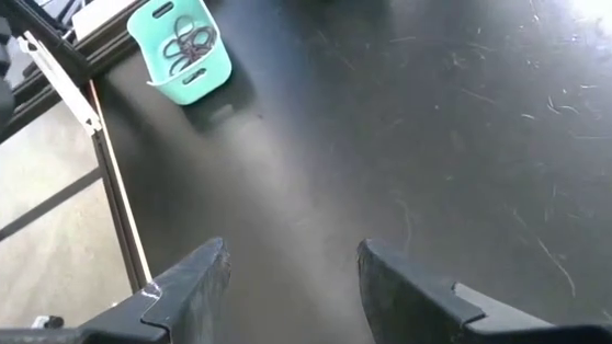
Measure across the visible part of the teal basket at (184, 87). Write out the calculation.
Physical size ~ 10.6 cm
Edge pixels: (144, 61), (219, 33)
Apparent size = sqrt((219 - 144)**2 + (61 - 33)**2) = 80 px
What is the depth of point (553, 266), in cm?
27.0
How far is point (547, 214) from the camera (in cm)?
28.3
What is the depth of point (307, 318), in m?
0.316
